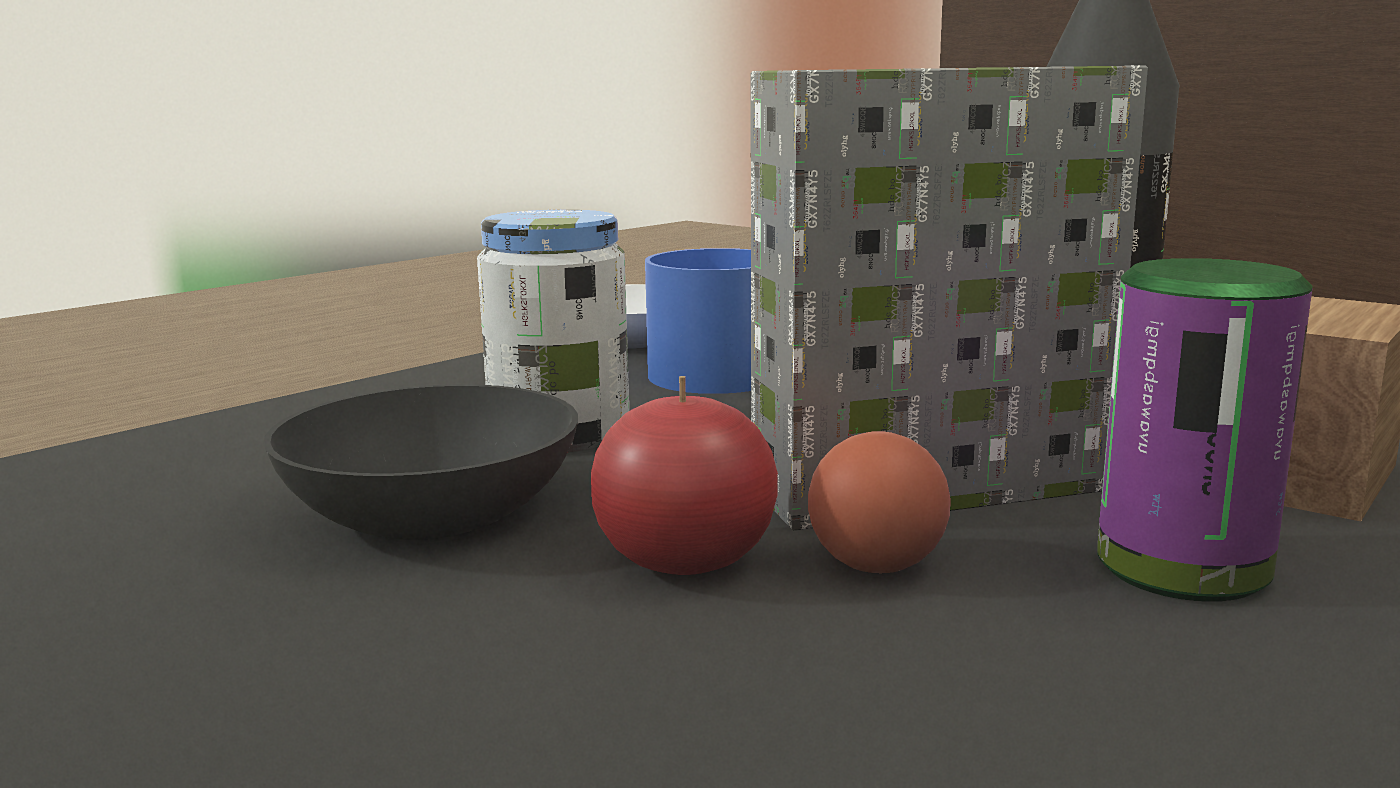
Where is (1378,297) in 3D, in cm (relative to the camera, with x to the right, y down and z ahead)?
(237.9, -33.8, 400.6)

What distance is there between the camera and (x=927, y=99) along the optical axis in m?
0.471

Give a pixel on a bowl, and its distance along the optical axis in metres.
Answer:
[423, 445], 0.576 metres

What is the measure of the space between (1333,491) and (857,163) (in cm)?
26.3

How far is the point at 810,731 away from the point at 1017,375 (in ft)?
0.748

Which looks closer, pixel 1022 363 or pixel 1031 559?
pixel 1031 559

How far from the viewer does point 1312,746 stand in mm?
341

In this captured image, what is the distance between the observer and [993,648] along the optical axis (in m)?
0.401

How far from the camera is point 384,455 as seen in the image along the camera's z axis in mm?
566

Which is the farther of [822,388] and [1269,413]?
[822,388]

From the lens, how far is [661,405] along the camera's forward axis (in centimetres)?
45.3

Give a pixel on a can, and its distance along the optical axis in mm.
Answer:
(1201,425), 413 mm

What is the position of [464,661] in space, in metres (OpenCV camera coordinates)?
(-0.082, 0.093, 0.397)

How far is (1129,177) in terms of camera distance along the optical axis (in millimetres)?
507

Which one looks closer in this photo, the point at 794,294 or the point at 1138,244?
the point at 794,294

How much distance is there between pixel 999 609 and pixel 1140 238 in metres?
0.291

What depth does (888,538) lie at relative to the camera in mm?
435

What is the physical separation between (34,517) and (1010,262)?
464 mm

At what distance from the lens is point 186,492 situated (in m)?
0.564
